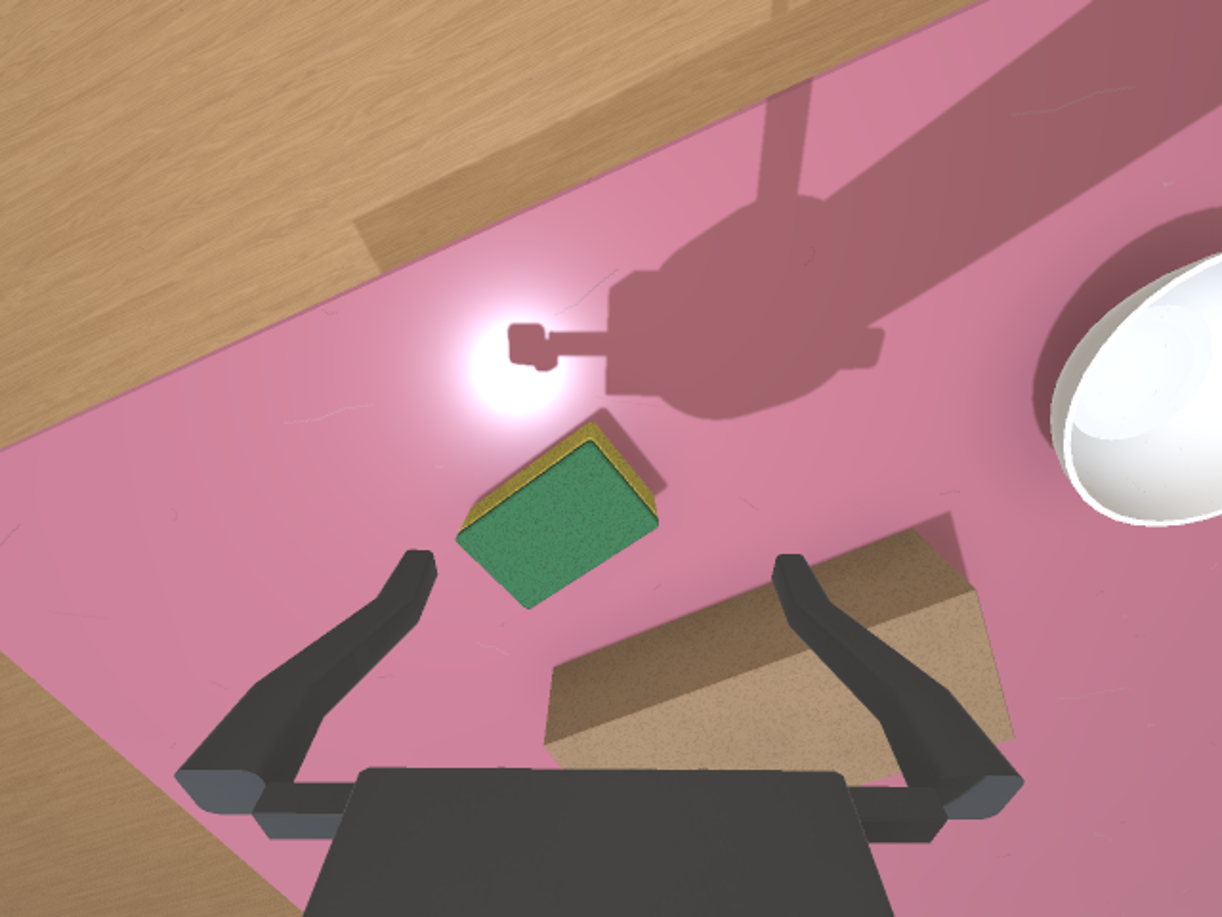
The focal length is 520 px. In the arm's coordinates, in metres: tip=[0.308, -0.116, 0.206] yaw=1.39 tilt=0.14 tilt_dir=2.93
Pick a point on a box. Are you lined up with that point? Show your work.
Box: pixel (770, 682)
Spot straight below the gripper: (605, 421)
Error right in the image: about 0.088 m
Error up in the image: about -0.123 m
Image right, in the arm's axes = (cos(yaw), sin(yaw)) = (cos(1.39), sin(1.39)) = (0.180, 0.984)
Image up, in the arm's axes = (-sin(yaw), cos(yaw)) = (-0.984, 0.180)
Move = error right * image right + error up * image up = 0.088 * (0.180, 0.984) + (-0.123) * (-0.984, 0.180) = (0.137, 0.064) m
Target = tip + move = (0.308, -0.116) + (0.137, 0.064) = (0.445, -0.052) m
Distance to move = sqrt(0.137^2 + 0.064^2) = 0.151 m
Lined up (within 0.02 m)? 0.151 >= 0.02, so no
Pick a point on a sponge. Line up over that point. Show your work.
Sponge: pixel (560, 518)
Spot straight below the gripper: (605, 421)
Error right in the image: about -0.023 m
Error up in the image: about -0.041 m
Image right, in the arm's axes = (cos(yaw), sin(yaw)) = (cos(1.39), sin(1.39)) = (0.180, 0.984)
Image up, in the arm's axes = (-sin(yaw), cos(yaw)) = (-0.984, 0.180)
Move = error right * image right + error up * image up = -0.023 * (0.180, 0.984) + (-0.041) * (-0.984, 0.180) = (0.036, -0.030) m
Target = tip + move = (0.308, -0.116) + (0.036, -0.030) = (0.344, -0.146) m
Distance to move = sqrt(0.036^2 + (-0.030)^2) = 0.047 m
Lined up to begin with (within 0.02 m)? 0.047 >= 0.02, so no
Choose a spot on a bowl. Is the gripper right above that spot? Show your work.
Bowl: pixel (1148, 404)
Spot straight below the gripper: (605, 421)
Error right in the image: about 0.280 m
Error up in the image: about 0.015 m
Image right, in the arm's axes = (cos(yaw), sin(yaw)) = (cos(1.39), sin(1.39)) = (0.180, 0.984)
Image up, in the arm's axes = (-sin(yaw), cos(yaw)) = (-0.984, 0.180)
Move = error right * image right + error up * image up = 0.280 * (0.180, 0.984) + 0.015 * (-0.984, 0.180) = (0.036, 0.278) m
Target = tip + move = (0.308, -0.116) + (0.036, 0.278) = (0.344, 0.162) m
Distance to move = sqrt(0.036^2 + 0.278^2) = 0.280 m
Lined up (within 0.02 m)? 0.280 >= 0.02, so no
